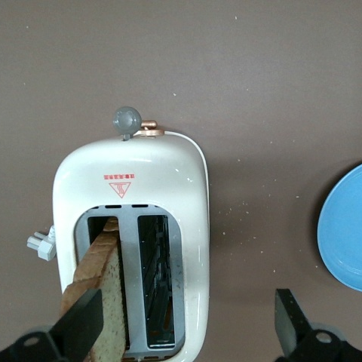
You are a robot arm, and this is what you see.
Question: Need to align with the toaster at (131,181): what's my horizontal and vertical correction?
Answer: Left: 50 millimeters, up: 58 millimeters.

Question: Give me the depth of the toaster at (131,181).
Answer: About 231 millimeters.

